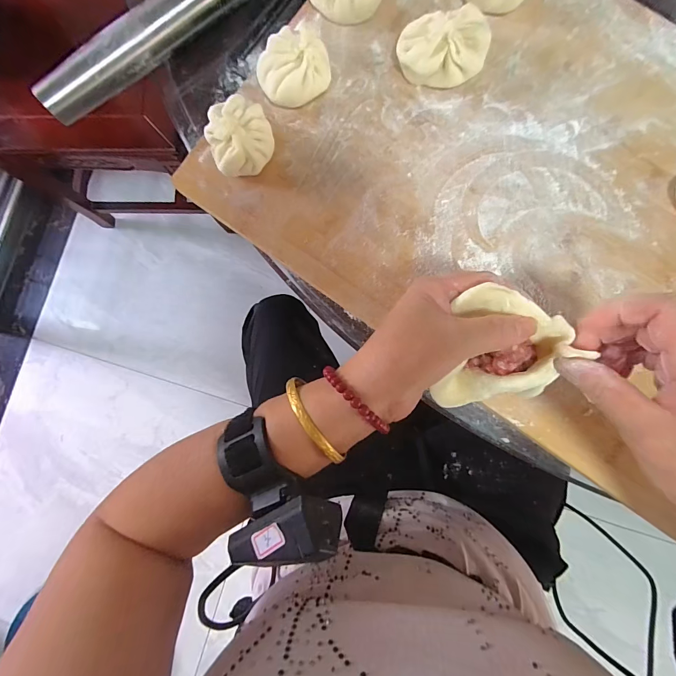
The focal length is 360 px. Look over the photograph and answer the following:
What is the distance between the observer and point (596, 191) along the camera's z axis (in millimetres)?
286

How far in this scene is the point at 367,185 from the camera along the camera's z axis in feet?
0.963

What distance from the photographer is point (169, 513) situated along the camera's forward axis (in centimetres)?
21.7

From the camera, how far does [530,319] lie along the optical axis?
0.214m

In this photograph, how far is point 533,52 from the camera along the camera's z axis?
29.9cm

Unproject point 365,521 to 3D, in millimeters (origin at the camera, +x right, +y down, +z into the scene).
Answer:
(26, 175, 340)

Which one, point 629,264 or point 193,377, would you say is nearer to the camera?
point 629,264

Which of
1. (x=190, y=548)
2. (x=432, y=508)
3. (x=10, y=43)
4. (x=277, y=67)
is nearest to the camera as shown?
(x=190, y=548)

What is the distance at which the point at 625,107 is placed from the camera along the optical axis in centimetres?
29.1

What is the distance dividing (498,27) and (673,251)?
235mm

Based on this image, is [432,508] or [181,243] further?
[181,243]

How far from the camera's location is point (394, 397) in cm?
19.3

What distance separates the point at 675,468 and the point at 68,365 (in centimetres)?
136.9

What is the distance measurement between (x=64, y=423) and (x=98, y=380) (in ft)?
0.547

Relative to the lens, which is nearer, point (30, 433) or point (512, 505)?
point (512, 505)

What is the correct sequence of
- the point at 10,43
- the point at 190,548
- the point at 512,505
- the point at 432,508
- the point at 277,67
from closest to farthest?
the point at 190,548 < the point at 277,67 < the point at 432,508 < the point at 512,505 < the point at 10,43

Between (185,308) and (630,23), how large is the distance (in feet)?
3.556

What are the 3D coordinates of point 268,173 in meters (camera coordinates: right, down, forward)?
(-0.058, -0.137, 0.297)

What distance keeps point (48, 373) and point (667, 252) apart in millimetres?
1432

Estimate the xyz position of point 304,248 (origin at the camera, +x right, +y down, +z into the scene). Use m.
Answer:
(-0.027, -0.072, 0.287)

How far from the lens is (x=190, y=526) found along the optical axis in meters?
0.218

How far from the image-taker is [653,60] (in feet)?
0.967

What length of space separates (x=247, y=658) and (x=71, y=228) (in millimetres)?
1386
